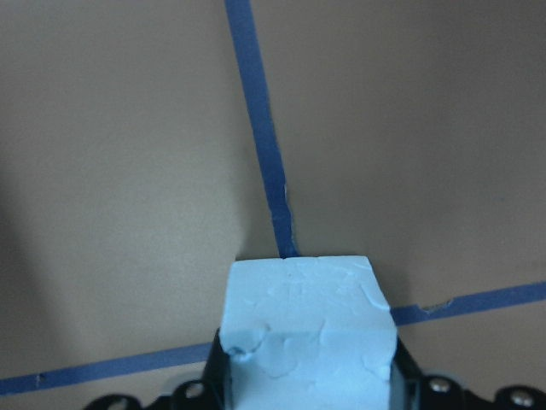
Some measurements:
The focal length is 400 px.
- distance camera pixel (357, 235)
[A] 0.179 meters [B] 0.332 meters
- A
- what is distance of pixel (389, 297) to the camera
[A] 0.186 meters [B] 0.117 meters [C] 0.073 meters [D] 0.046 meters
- A
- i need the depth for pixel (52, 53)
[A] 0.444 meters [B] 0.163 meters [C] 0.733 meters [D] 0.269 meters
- B
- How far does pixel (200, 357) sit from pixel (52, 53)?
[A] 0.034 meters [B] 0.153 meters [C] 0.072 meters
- B
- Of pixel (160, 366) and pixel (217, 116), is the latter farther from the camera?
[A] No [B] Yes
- A
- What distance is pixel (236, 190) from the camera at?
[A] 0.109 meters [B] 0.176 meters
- B
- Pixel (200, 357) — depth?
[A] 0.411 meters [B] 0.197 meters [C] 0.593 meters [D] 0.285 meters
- B
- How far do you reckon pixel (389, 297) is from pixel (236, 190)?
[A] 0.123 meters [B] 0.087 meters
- B
